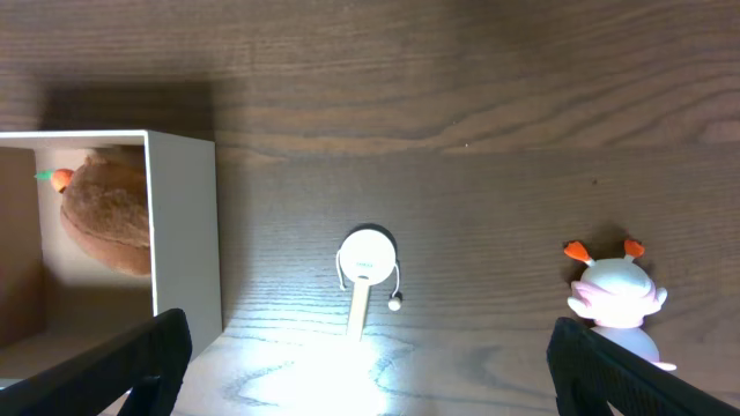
1. If I tell the robot to shift its gripper leftward in the camera frame, will that help it reach the plush toy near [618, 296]?
a: no
b: yes
a
2. Which side should I shove the plush toy from, right or left, so it slides out of the frame across the closer side edge?
a: right
b: left
b
